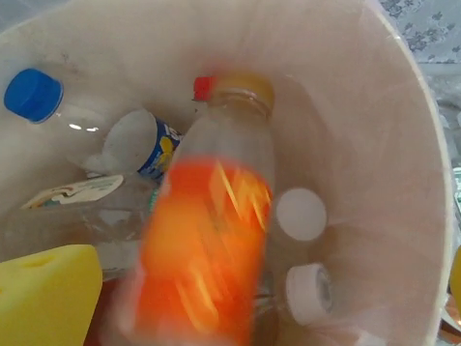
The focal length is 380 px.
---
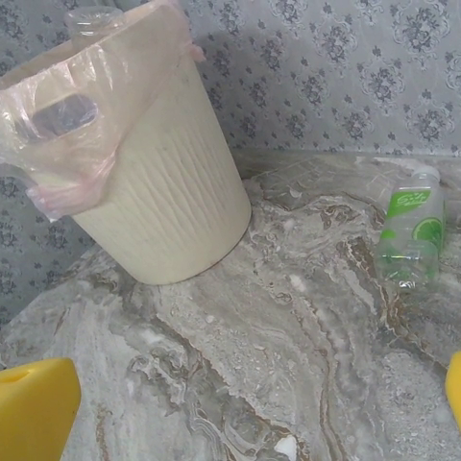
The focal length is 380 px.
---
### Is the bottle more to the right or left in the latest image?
right

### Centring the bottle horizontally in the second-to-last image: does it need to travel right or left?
right

